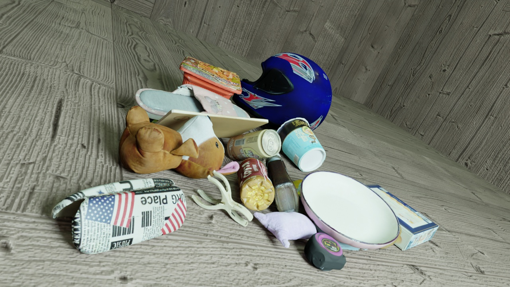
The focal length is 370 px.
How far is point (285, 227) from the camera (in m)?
0.585
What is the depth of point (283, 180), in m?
0.708
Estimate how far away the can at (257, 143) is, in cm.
78.0
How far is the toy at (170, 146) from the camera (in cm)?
62.7
